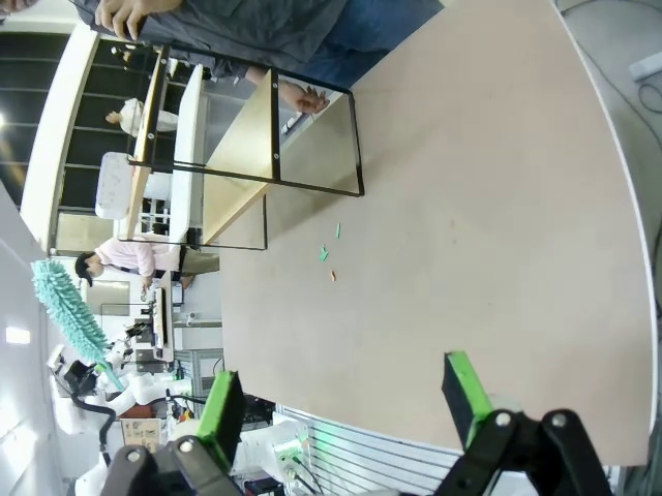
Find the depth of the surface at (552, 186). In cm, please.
Approx. 33.2 cm.
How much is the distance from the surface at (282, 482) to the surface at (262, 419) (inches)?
Approx. 68.5 in.
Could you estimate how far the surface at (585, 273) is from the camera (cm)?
Approx. 29.9 cm.
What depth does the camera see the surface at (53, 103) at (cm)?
Approx. 451.1 cm.
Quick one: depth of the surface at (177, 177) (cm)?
Approx. 228.6 cm.
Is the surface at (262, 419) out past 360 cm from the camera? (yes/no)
No.
